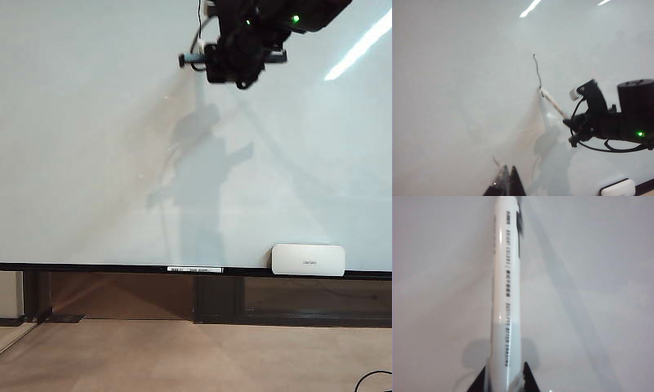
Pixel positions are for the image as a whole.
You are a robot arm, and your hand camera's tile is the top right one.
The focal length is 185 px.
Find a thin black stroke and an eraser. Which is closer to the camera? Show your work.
Thin black stroke: pixel (537, 70), depth: about 53.3 cm
Eraser: pixel (618, 188), depth: about 63.2 cm
Comparison: 53.3 < 63.2
Answer: thin black stroke
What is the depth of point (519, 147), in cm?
54.9
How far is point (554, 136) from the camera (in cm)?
57.4
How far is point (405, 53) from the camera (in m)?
0.444
